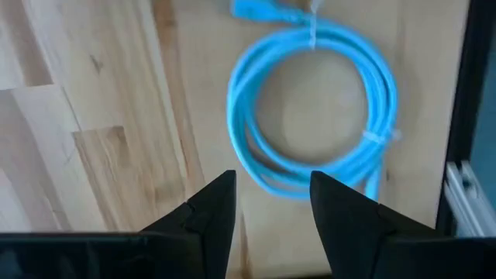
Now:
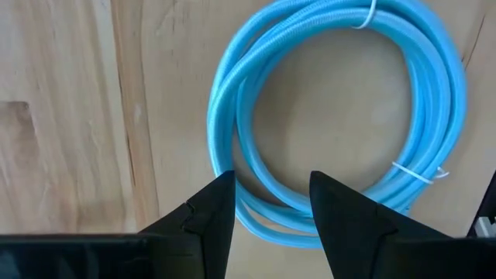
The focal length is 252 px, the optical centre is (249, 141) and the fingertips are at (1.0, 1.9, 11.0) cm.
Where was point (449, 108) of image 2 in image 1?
[385, 95]
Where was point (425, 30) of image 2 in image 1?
[353, 46]
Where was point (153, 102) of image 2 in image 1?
[193, 114]
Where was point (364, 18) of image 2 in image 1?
[311, 46]
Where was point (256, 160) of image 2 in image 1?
[263, 142]
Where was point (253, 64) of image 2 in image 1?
[249, 82]
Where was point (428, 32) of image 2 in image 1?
[355, 47]
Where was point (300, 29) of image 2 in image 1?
[272, 58]
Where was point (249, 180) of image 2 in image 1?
[261, 156]
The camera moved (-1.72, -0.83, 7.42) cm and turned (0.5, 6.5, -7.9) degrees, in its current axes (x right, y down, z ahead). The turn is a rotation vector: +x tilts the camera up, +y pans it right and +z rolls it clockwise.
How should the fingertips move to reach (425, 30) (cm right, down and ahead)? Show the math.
In image 1: (353, 46)
Lens distortion: small
Corrected for the turn = (353, 46) rotated by (-0.5, -6.5, 7.9) degrees = (332, 65)
Shift in x = 332 - 425 = -93 px
Pixels from centre = 332 - 249 = 83 px
Depth = (focal length * move right - pixels from centre * move ahead) / shift = (252 * (-1.72) - 83 * 7.42) / (-93) = (-433.44 - 615.86) / (-93) = -1049.3 / (-93) = 11.3 cm
Right of the camera ≈ 8.0 cm
Down from the camera ≈ -5.1 cm
From the fingertips = (right, down, depth) - fingertips = (8.0, -5.1, 11.3) - (1.0, 1.9, 11.0) = (7.0, -7.0, 0.3) cm
Would closing now pinch that exact spot? no
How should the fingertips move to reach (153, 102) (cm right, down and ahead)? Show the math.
In image 1: (193, 114)
Lens distortion: small
Corrected for the turn = (193, 114) rotated by (-0.5, -6.5, 7.9) degrees = (167, 106)
Shift in x = 167 - 153 = 14 px
Pixels from centre = 167 - 249 = -82 px
Depth = (focal length * move right - pixels from centre * move ahead) / shift = (252 * (-1.72) - (-82) * 7.42) / 14 = (-433.44 - (-608.44)) / 14 = 175 / 14 = 12.5 cm
Right of the camera = (x - centre x) * depth / focal length = (153 - 249) * 12.5 / 252 = -4.8 cm
Down from the camera = (y - centre y) * depth / focal length = (102 - 141) * 12.5 / 252 = -1.9 cm
From the fingertips = (right, down, depth) - fingertips = (-4.8, -1.9, 12.5) - (1.0, 1.9, 11.0) = (-5.8, -3.8, 1.5) cm
Would closing now pinch that exact spot? no
